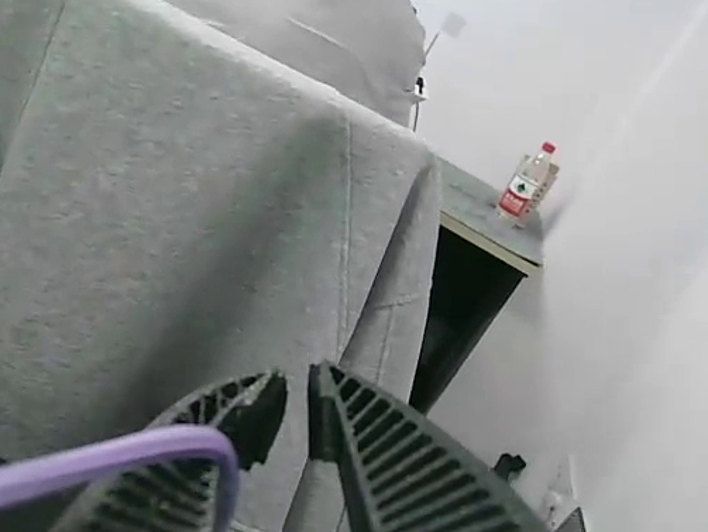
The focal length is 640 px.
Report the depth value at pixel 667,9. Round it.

134 centimetres.

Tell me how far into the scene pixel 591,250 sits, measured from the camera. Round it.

146 centimetres.

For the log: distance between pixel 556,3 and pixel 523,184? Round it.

40 centimetres.

